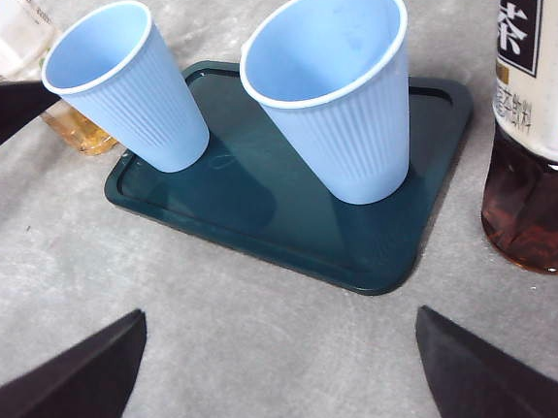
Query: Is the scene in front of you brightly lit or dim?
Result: Brightly lit
Query: From the camera, how far is the point at (295, 214)? Use a full sentence.
Result: The depth at the point at (295, 214) is 29.7cm.
Query: how much deeper in the frame is the point at (47, 350) than the dark bottle seen at (538, 132)
Use a full sentence.
Result: In this image, the point at (47, 350) is behind the dark bottle seen at (538, 132) by roughly 17.4cm.
Query: From this vantage point, how far off is the point at (57, 363)? Use a full sentence.
Result: In this image, the depth of the point at (57, 363) is roughly 9.1cm.
Query: Let me know the depth of the point at (411, 274). Use a full sentence.
Result: The point at (411, 274) has a depth from the camera of 25.1cm.
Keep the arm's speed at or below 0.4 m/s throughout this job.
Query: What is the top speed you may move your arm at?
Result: 0.4 m/s
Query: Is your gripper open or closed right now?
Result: Open
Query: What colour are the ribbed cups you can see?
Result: Light blue
